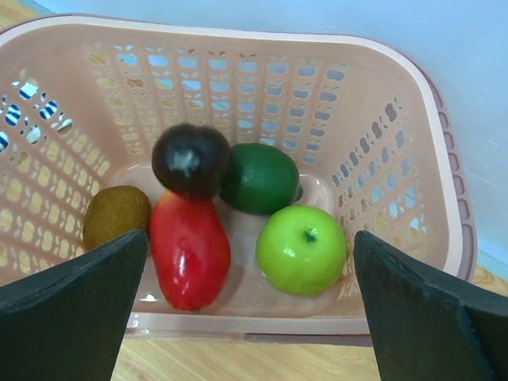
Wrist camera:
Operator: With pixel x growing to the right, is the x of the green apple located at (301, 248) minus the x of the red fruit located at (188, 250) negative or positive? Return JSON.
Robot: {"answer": "positive"}
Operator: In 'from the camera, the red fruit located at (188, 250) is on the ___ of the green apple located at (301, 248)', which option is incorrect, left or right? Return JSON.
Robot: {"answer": "right"}
